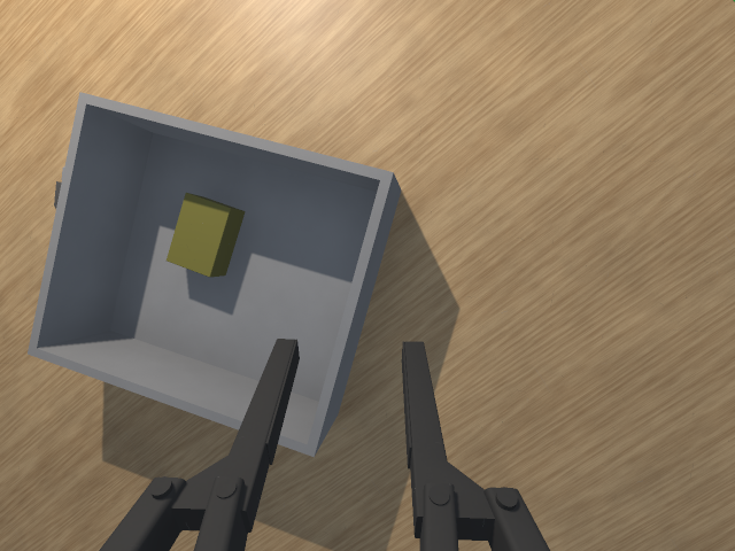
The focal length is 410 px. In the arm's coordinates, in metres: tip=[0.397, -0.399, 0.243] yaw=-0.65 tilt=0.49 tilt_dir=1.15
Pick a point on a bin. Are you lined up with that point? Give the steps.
Bin: pixel (194, 317)
Spot straight below the gripper: (393, 297)
Offset right in the image ~ -0.164 m
Offset up in the image ~ -0.020 m
Image right, in the arm's axes = (cos(yaw), sin(yaw)) = (cos(-0.65), sin(-0.65)) = (0.796, -0.605)
Image up, in the arm's axes = (-sin(yaw), cos(yaw)) = (0.605, 0.796)
Move = offset right * image right + offset up * image up = -0.164 * (0.796, -0.605) + (-0.020) * (0.605, 0.796) = (-0.143, 0.083) m
Goal = tip + move = (0.397, -0.399) + (-0.143, 0.083) = (0.254, -0.316) m
Length of the move = sqrt((-0.143)**2 + 0.083**2) = 0.165 m
Lined up (within 0.02 m)? 0.165 >= 0.02, so no
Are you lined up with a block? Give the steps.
Block: pixel (204, 235)
Spot straight below the gripper: (393, 297)
Offset right in the image ~ -0.140 m
Offset up in the image ~ 0.045 m
Image right, in the arm's axes = (cos(yaw), sin(yaw)) = (cos(-0.65), sin(-0.65)) = (0.796, -0.605)
Image up, in the arm's axes = (-sin(yaw), cos(yaw)) = (0.605, 0.796)
Move = offset right * image right + offset up * image up = -0.140 * (0.796, -0.605) + 0.045 * (0.605, 0.796) = (-0.084, 0.121) m
Goal = tip + move = (0.397, -0.399) + (-0.084, 0.121) = (0.313, -0.278) m
Length of the move = sqrt((-0.084)**2 + 0.121**2) = 0.147 m
Lined up (within 0.02 m)? 0.147 >= 0.02, so no
